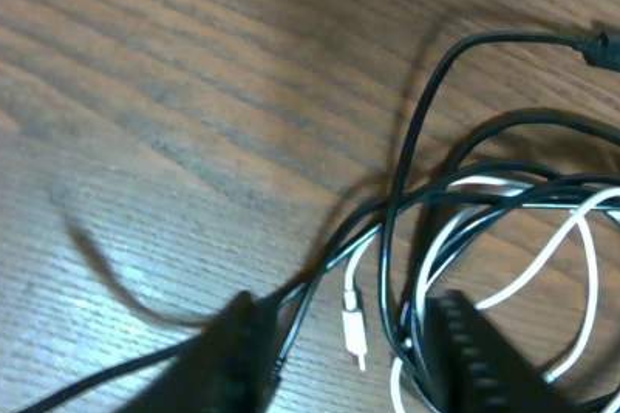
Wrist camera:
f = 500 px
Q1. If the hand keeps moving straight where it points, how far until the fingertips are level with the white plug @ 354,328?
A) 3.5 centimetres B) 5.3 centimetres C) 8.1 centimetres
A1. C) 8.1 centimetres

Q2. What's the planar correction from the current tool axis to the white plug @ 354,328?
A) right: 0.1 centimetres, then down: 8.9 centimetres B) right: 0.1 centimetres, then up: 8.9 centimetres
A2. A) right: 0.1 centimetres, then down: 8.9 centimetres

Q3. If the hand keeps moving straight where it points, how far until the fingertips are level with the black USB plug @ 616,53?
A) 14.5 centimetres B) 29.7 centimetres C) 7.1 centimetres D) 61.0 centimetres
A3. A) 14.5 centimetres

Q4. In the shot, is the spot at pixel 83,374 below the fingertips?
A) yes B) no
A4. A) yes

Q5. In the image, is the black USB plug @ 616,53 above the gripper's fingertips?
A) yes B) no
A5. A) yes

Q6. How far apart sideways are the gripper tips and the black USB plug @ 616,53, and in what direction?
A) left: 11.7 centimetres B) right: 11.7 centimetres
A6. B) right: 11.7 centimetres

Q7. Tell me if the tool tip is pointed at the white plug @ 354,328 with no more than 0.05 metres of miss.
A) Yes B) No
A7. B) No

